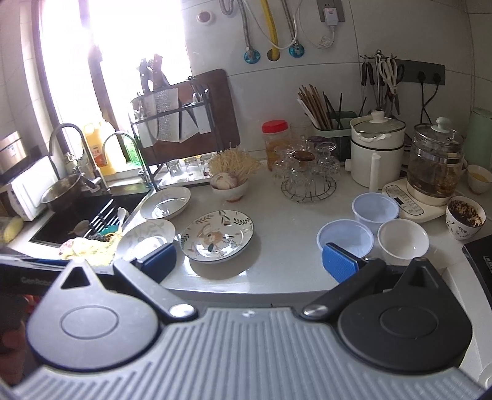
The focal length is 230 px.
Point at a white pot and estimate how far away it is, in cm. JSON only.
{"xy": [366, 168], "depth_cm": 58.3}
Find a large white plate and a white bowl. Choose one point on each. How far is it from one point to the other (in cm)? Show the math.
Large white plate: at (214, 238), depth ~ 55.3 cm
White bowl: at (403, 241), depth ~ 40.9 cm
Difference across the image ~ 42.8 cm
Depth difference = 55.3 - 40.9 = 14.4 cm
Distance = sqrt(difference across the image**2 + depth difference**2) = sqrt(42.8**2 + 14.4**2) = 45.2 cm
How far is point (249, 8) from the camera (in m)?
0.582
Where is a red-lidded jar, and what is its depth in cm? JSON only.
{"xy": [275, 131], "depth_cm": 74.3}
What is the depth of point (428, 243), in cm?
33.6
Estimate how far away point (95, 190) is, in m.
0.985
